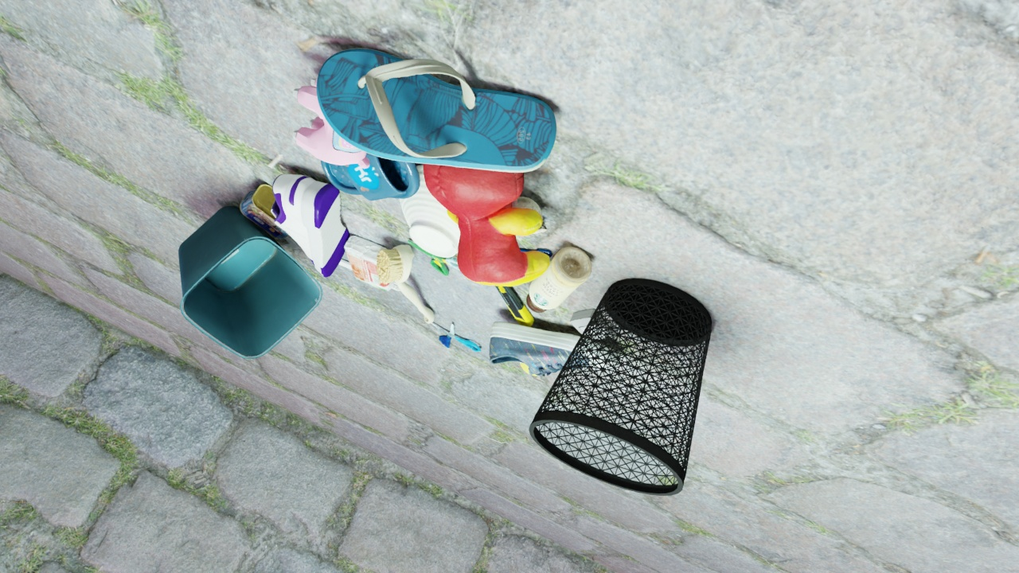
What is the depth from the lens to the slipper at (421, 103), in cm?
81.6
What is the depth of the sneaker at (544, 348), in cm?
126.6
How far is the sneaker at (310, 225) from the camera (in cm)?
124.0
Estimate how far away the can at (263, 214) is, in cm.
128.7
